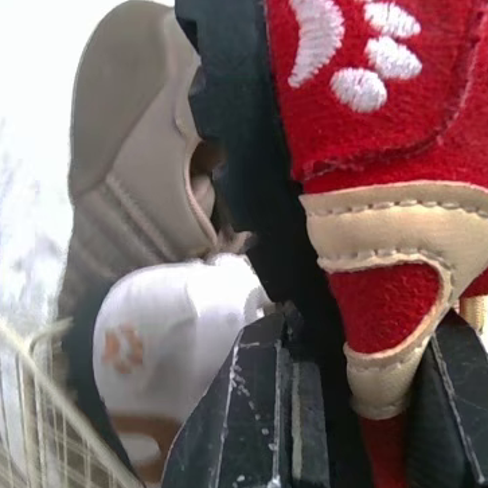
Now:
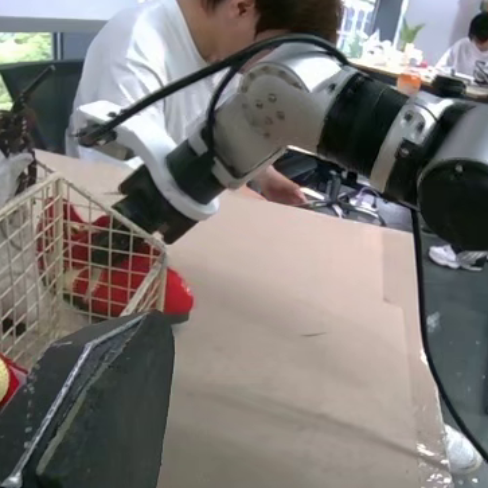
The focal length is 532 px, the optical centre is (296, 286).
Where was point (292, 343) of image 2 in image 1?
out of view
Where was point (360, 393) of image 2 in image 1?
out of view
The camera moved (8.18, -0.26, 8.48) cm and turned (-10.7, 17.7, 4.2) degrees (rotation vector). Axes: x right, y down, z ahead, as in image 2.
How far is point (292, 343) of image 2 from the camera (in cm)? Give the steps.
Match in image 1: out of view, so can't triangulate
Depth by eye ≈ 43.3 cm
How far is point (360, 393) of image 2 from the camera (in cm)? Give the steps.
Match in image 1: out of view, so can't triangulate
Depth by eye ≈ 39.2 cm
